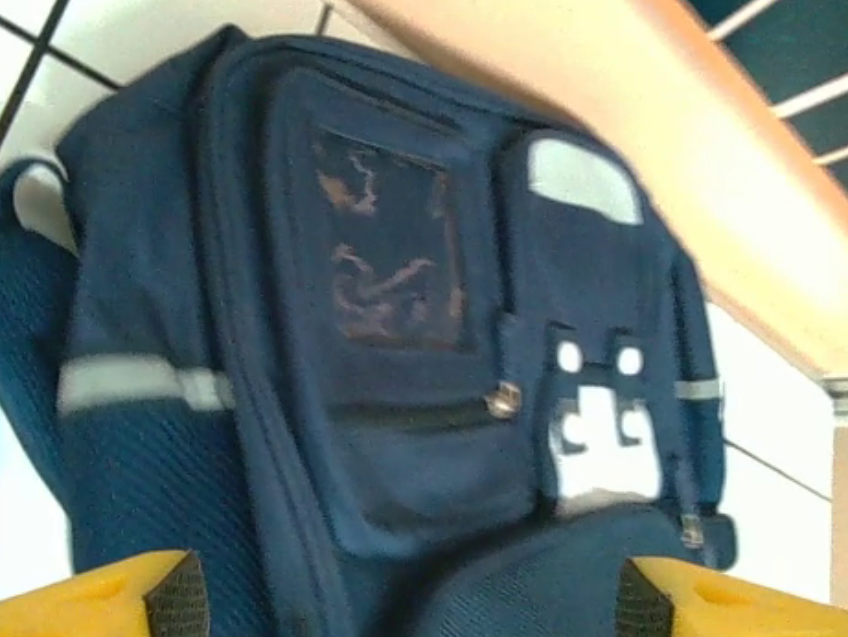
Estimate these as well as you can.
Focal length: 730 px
does the gripper need to shift left to line up with the backpack located at (366, 396)
[A] Yes
[B] No
A

In the direction the fingers point, how far is the backpack located at (366, 396) ahead of the jaws?
[A] 14 cm
[B] 26 cm
[C] 47 cm
A

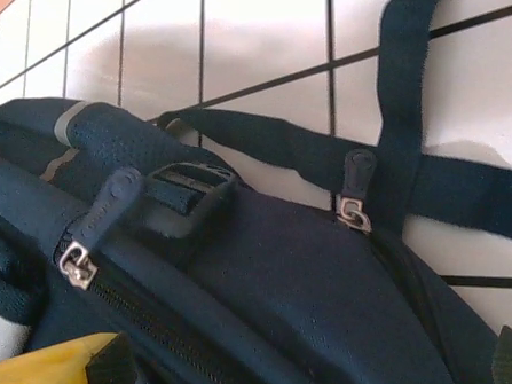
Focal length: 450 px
In the direction the fingers point, how far is the backpack located at (282, 299) ahead of the jaws?
[A] 2 cm
[B] 4 cm
[C] 5 cm
[D] 3 cm
C

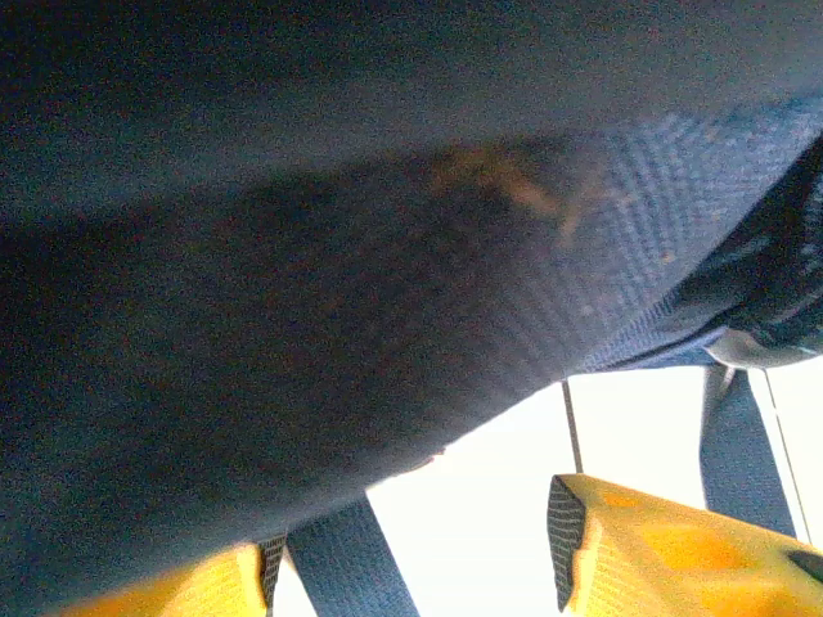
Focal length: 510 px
In the direction the fingers point, how far is the strap located at (349, 566) ahead of the jaws? A rough figure will do.
2 cm

